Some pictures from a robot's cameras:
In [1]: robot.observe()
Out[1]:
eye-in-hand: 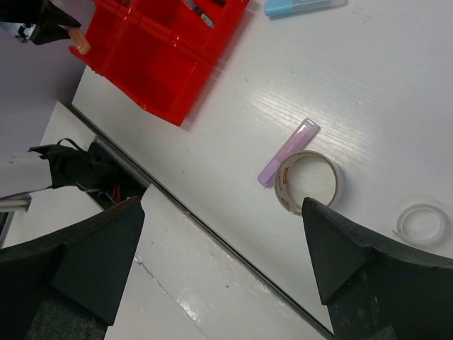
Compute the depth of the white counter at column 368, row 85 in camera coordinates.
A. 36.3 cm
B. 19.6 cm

A.

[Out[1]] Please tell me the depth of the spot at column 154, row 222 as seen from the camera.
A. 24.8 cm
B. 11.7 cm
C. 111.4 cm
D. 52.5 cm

D.

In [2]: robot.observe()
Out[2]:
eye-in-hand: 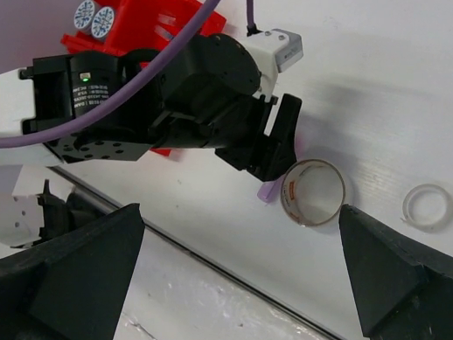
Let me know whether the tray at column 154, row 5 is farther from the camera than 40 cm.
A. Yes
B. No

A.

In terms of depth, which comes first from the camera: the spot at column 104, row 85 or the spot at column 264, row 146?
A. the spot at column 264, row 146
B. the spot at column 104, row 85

B.

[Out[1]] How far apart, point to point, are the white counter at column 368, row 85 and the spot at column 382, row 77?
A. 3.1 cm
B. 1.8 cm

B.

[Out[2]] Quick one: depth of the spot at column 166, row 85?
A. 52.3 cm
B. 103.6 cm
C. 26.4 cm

C.

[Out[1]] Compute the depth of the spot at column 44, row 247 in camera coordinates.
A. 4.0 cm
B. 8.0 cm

B.

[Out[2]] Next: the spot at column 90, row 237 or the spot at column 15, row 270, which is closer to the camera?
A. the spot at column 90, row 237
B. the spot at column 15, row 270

B.

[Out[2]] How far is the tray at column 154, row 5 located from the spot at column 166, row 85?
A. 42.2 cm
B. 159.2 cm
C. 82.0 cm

A.

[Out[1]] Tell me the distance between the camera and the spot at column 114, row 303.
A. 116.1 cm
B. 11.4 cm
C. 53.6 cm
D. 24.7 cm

B.

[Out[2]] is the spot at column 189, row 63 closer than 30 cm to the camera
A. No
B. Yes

B.

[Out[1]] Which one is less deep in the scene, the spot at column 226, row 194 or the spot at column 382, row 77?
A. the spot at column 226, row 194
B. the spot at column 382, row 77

B.

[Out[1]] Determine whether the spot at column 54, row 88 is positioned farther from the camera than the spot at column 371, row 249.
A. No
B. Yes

B.

